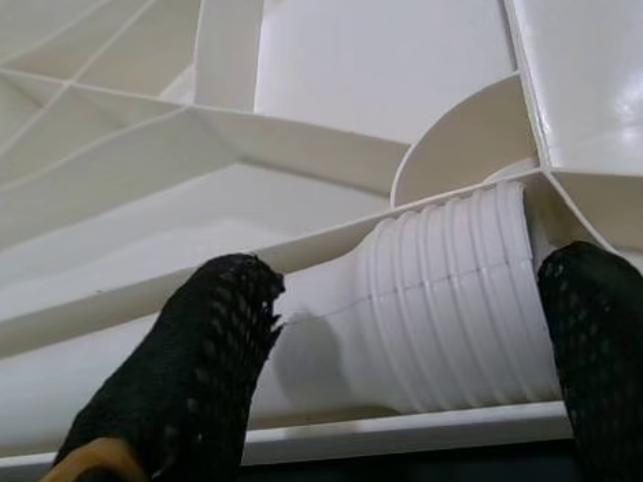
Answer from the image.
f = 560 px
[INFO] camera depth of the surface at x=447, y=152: 15.7 cm
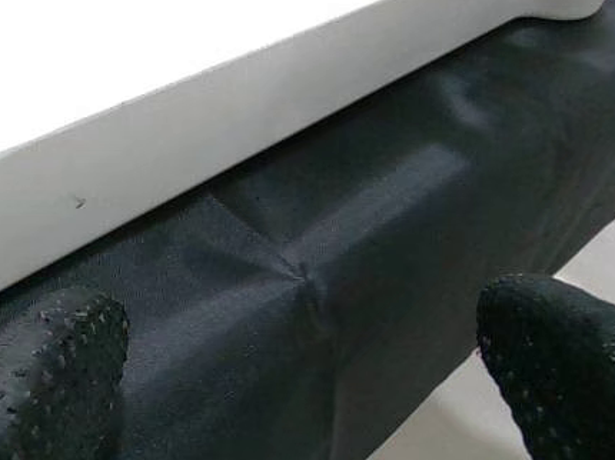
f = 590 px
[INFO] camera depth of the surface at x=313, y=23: 15.5 cm
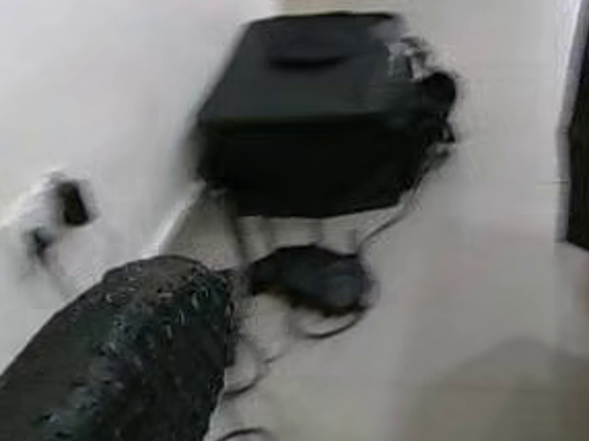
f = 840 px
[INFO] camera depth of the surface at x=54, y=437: 6.9 cm
